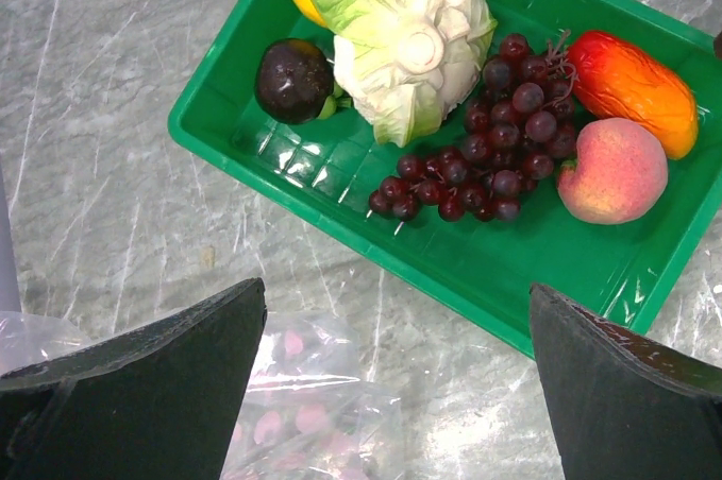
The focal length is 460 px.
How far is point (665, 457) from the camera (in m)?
0.069
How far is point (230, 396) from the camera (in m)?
0.122
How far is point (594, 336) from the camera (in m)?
0.097
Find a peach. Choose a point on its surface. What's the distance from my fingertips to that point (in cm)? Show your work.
Where the fingertips would meet: at (394, 290), depth ≈ 14.9 cm
Peach: at (610, 186), depth ≈ 29.6 cm
Forward = object depth − fingertip depth = 29.6 − 14.9 = 14.7 cm
Right of the fingertips ≈ 13.4 cm
Down from the fingertips ≈ -5.0 cm
Distance = √(forward² + right² + down²) = √(14.7² + 13.4² + (-5.0)²) = 20.5 cm
